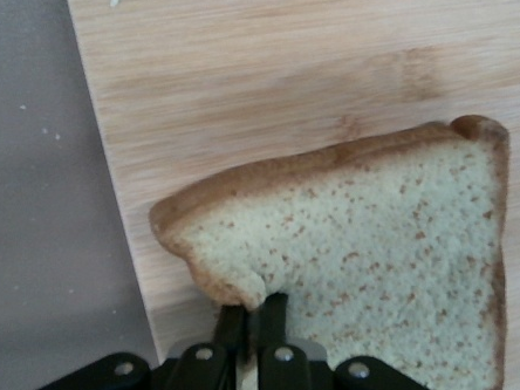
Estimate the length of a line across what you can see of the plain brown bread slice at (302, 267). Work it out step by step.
Real size ≈ 11.1 cm
Edge pixels: (189, 266), (503, 270)
Size in pixels = √((503 - 189)² + (270 - 266)²) = 314 px
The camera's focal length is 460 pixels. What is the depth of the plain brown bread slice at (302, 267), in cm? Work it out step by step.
Depth = focal length × real size / size in pixels = 460 × 11.1 / 314 = 16.3 cm
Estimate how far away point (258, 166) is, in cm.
15.3
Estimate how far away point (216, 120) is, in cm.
14.9
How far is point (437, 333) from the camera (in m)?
0.16
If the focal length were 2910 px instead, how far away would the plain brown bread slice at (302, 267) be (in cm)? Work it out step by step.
Depth = focal length × real size / size in pixels = 2910 × 11.1 / 314 = 102.9 cm
